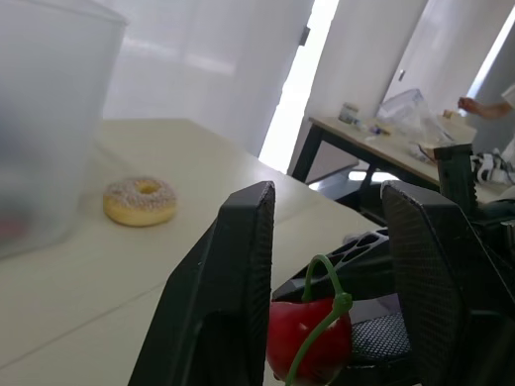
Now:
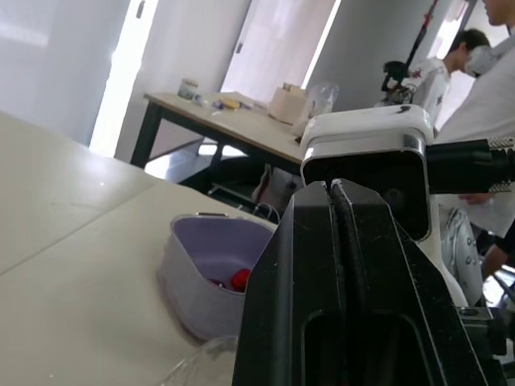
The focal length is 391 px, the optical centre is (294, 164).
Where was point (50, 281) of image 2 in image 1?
hidden
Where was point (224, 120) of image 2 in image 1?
[380, 145]
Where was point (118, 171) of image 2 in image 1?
[289, 186]
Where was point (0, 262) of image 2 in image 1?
hidden
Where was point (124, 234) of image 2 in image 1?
[295, 242]
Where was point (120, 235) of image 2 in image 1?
[292, 242]
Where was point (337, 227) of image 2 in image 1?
on the gripper
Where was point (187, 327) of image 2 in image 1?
hidden
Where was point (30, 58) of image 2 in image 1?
[222, 84]
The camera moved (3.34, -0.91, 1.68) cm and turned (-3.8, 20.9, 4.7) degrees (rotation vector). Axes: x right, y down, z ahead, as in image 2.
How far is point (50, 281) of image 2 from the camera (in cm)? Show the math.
Match in image 1: hidden, so can't triangulate
Depth ~ 37.9 cm
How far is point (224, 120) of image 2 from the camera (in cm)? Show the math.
Match in image 1: (380, 145)
Lens distortion: small
Corrected for the turn = (380, 145) rotated by (3.8, -20.9, -4.7) degrees = (233, 118)
Parallax in x = 233 - 224 = 9 px, too small to triangulate
Depth ~ 144.9 cm
